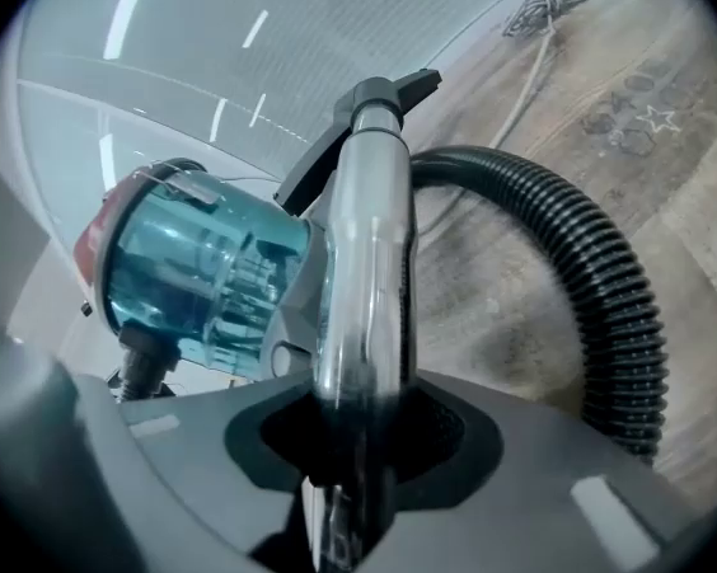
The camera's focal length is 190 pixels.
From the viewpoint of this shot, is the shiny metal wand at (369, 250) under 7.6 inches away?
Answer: yes
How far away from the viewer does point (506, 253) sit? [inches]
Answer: about 4.6 inches
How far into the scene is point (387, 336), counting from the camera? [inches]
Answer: about 2.9 inches
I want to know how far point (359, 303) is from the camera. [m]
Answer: about 0.076 metres
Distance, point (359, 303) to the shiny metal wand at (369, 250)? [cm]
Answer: about 2.3 centimetres
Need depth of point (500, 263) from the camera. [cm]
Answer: about 11.9 centimetres
